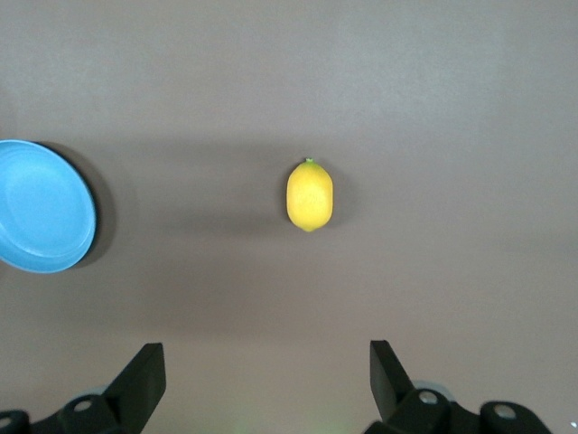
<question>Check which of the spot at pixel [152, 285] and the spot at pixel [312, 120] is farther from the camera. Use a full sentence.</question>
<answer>Measured from the camera, the farther of the spot at pixel [152, 285] and the spot at pixel [312, 120] is the spot at pixel [152, 285].</answer>
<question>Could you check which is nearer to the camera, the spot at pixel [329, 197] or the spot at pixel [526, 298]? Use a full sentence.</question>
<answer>When the spot at pixel [329, 197] and the spot at pixel [526, 298] are compared by distance to the camera, the closer is the spot at pixel [329, 197].</answer>
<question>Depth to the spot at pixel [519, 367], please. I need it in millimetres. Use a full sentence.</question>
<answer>From the viewpoint of this photo, the spot at pixel [519, 367] is 527 mm away.</answer>
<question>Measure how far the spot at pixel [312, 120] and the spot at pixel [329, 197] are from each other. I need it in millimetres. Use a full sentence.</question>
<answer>Between the spot at pixel [312, 120] and the spot at pixel [329, 197], the distance is 105 mm.</answer>
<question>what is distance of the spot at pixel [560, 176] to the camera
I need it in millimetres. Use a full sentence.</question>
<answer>The camera sees the spot at pixel [560, 176] at a depth of 444 mm.</answer>
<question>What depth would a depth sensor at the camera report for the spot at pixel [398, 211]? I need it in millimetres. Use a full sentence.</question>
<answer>The spot at pixel [398, 211] has a depth from the camera of 476 mm.</answer>
